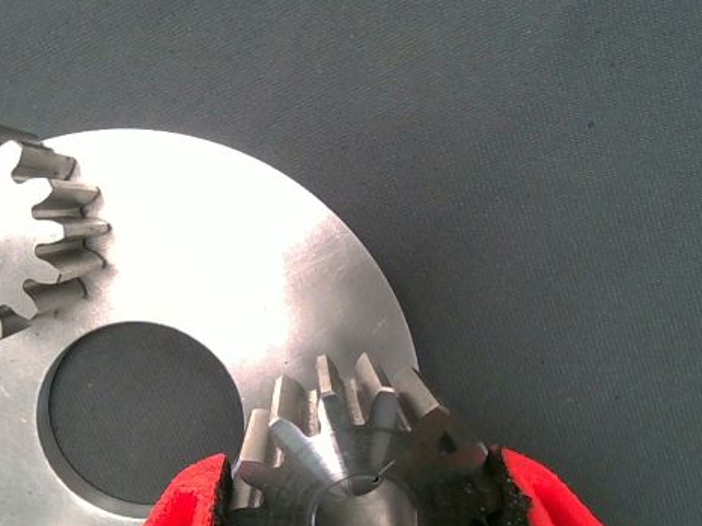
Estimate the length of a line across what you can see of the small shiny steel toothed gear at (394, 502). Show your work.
True span ≈ 3.9 cm
Endpoints: (235, 484), (490, 513)
Apparent span = √((490 - 235)² + (513 - 484)²) = 257 px
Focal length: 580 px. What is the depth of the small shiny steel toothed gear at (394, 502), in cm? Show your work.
Distance from the camera = focal length × true span / apparent span = 580 × 3.9 / 257 = 8.8 cm
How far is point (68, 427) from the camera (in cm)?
14.6
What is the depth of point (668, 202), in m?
0.139
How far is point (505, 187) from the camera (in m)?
0.137
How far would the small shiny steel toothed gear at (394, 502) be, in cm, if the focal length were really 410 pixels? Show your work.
Distance from the camera = focal length × true span / apparent span = 410 × 3.9 / 257 = 6.2 cm
